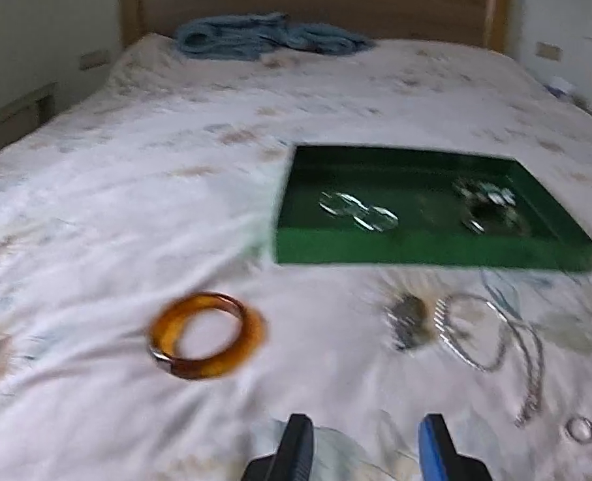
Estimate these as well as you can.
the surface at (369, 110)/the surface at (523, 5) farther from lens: The surface at (523, 5).
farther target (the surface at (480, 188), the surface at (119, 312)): The surface at (480, 188).
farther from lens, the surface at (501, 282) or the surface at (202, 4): The surface at (202, 4).
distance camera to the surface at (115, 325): 0.289m.
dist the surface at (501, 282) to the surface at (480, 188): 0.197m.
